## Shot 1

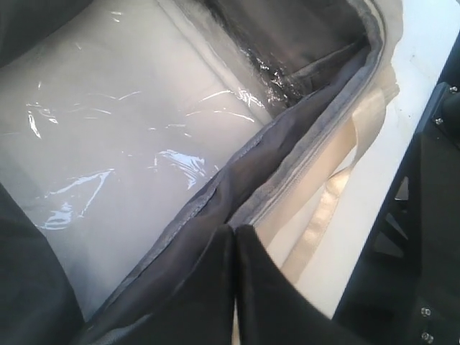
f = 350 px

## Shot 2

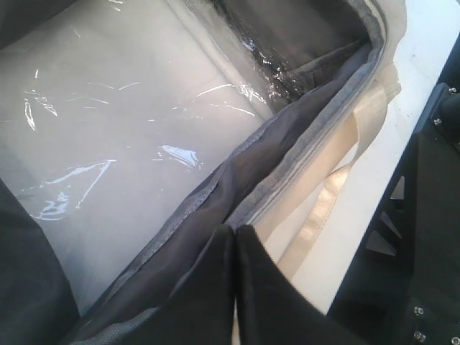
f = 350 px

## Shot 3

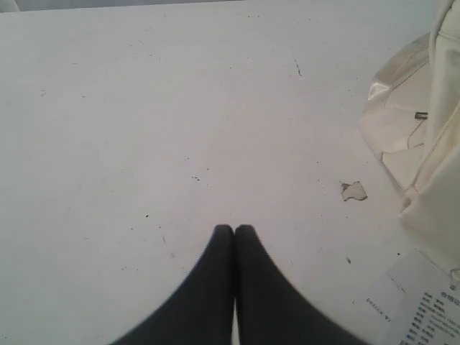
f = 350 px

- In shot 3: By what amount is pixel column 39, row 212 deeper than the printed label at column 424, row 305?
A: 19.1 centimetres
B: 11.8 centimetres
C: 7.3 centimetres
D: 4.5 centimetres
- C
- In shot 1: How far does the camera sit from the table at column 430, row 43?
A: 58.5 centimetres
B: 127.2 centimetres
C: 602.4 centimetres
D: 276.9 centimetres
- A
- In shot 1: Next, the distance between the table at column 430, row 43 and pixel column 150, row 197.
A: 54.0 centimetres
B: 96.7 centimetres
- A
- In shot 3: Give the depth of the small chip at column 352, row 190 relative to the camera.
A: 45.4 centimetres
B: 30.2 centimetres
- B
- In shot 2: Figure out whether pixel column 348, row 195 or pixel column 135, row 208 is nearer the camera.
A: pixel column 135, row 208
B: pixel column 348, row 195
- A
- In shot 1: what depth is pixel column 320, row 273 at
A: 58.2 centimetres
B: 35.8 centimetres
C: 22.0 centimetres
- B
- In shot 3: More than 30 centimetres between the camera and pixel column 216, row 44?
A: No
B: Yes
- B
